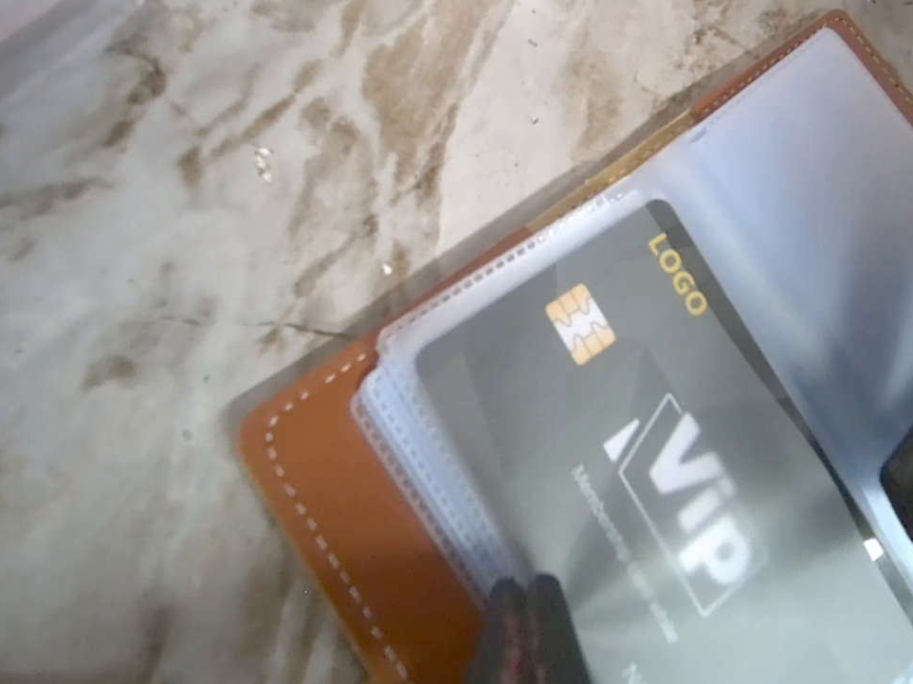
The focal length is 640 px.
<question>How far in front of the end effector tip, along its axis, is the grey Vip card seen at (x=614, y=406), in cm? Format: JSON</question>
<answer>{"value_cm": 2.3}</answer>
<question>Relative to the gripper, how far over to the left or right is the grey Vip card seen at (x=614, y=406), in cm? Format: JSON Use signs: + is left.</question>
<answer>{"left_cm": -1.6}</answer>
